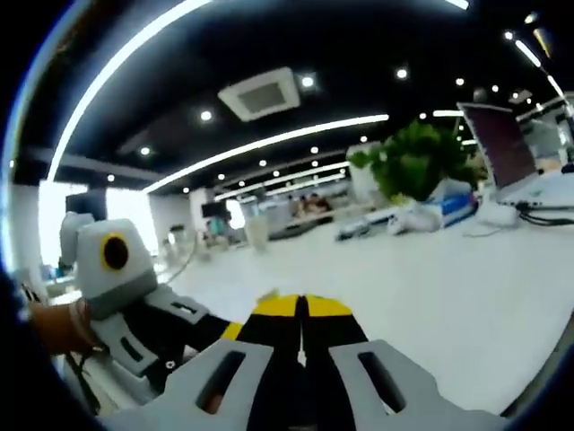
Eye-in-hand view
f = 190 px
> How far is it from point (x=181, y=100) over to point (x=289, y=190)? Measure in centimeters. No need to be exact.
It's about 361 cm.
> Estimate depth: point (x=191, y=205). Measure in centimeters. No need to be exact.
I'd say 567 cm.
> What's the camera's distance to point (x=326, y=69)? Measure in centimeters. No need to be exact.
Depth: 227 cm.
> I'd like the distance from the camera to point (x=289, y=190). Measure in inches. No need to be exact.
About 206 in.
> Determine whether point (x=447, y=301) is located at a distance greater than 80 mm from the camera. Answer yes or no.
Yes.
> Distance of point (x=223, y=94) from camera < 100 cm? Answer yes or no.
No.
